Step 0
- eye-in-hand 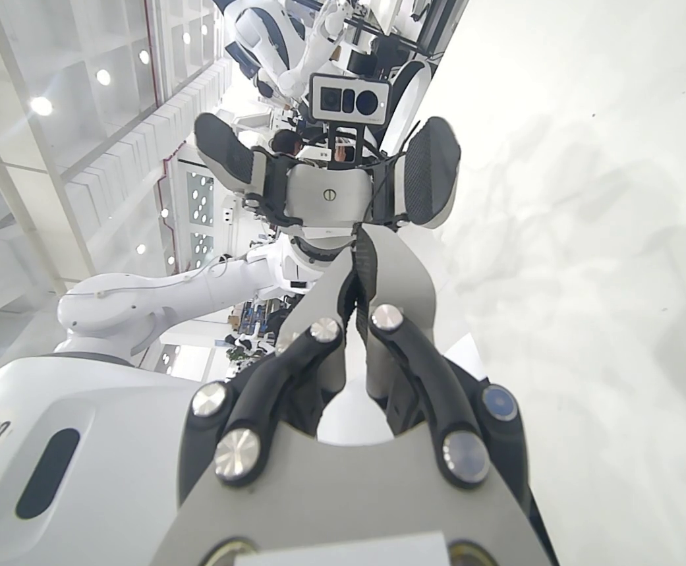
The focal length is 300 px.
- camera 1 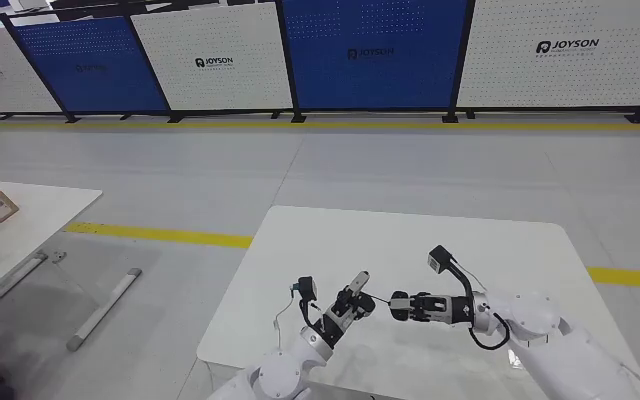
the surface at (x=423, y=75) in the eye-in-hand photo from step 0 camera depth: 1.391 metres
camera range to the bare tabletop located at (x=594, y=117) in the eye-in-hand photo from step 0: 0.172 metres
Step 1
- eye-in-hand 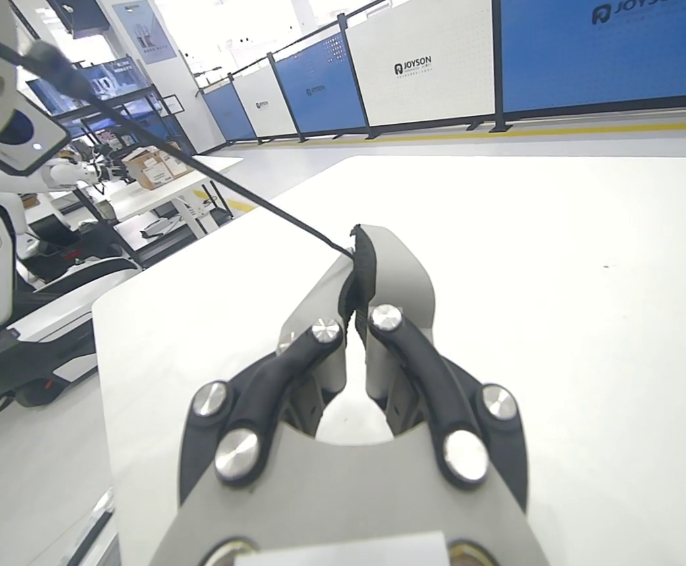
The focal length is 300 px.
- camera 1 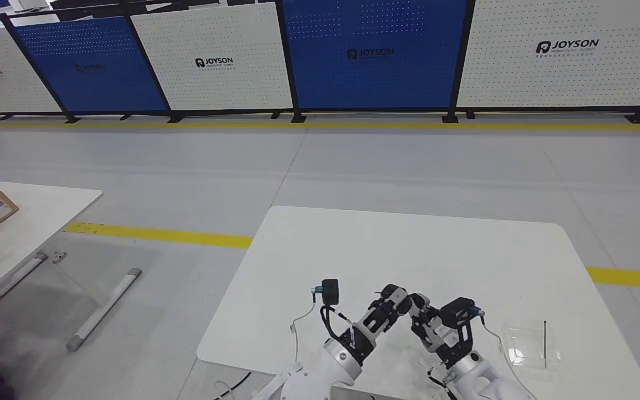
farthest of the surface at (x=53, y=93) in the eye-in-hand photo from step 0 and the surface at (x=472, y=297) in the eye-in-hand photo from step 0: the surface at (x=53, y=93) in the eye-in-hand photo from step 0
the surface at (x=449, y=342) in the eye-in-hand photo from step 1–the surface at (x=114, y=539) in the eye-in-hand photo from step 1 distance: 1.032 metres
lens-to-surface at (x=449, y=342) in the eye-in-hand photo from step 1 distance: 0.229 metres
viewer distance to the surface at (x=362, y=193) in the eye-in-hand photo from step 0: 0.207 metres
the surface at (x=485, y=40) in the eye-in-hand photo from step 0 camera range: 0.294 metres
